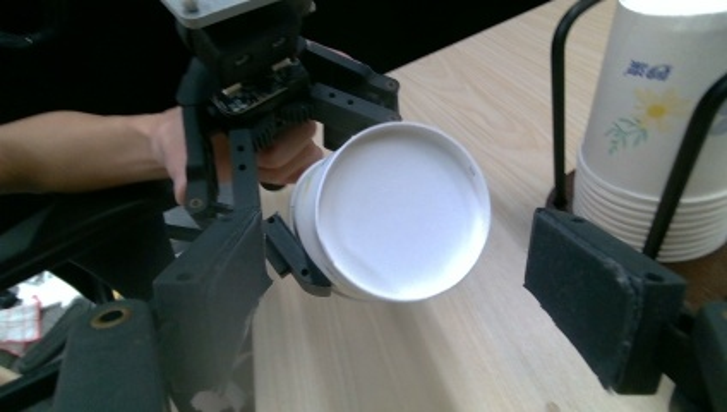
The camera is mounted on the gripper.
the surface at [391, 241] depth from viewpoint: 11.0 centimeters.
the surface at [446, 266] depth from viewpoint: 11.0 centimeters.
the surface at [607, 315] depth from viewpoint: 7.0 centimeters.
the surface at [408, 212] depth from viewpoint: 11.2 centimeters.
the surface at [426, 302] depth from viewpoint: 23.4 centimeters.
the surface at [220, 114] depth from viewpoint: 17.9 centimeters.
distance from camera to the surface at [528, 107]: 34.0 centimeters.
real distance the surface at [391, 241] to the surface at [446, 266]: 1.8 centimeters.
